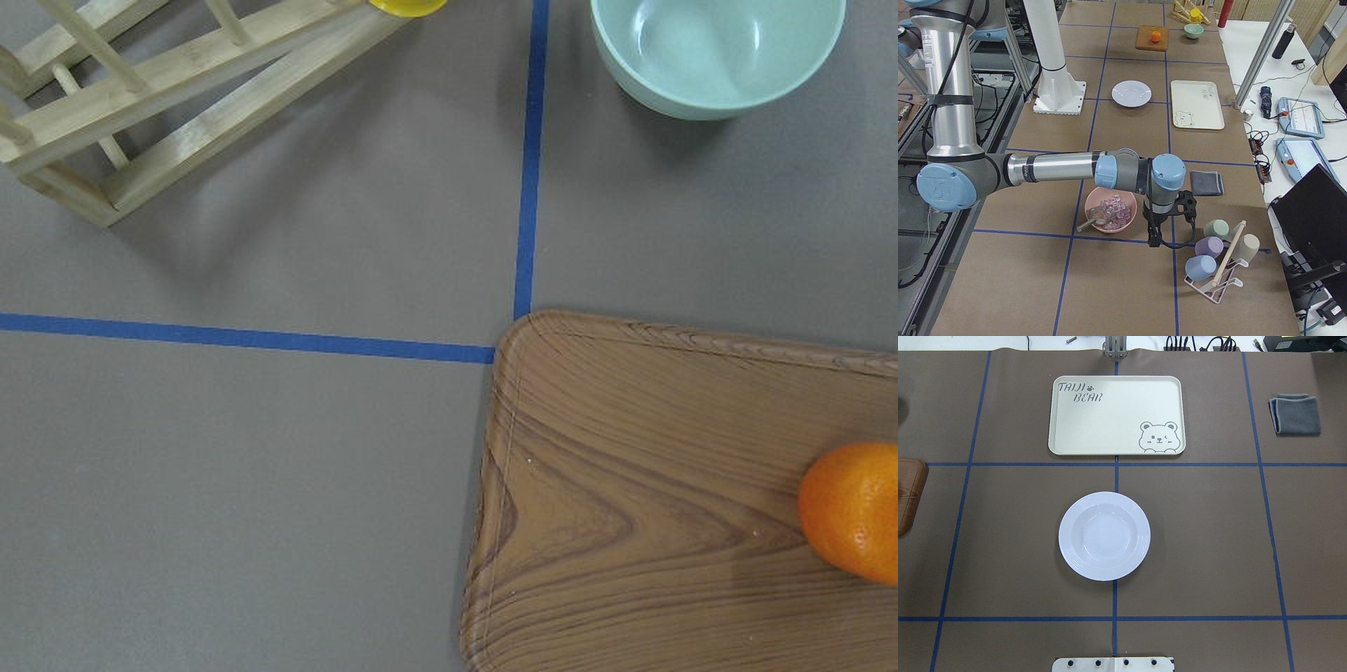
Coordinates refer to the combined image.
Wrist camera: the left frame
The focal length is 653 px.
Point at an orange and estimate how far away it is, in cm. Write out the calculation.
Pixel: (857, 512)
Endpoints: (847, 445), (847, 572)
Span in the image = 572 - 445 = 127 px
Actual span ≈ 6.2 cm
Depth = focal length · actual span / span in the image = 653 · 6.2 / 127 = 31.9 cm
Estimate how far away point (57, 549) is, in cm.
37.3
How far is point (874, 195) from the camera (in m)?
0.39
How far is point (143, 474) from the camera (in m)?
0.38
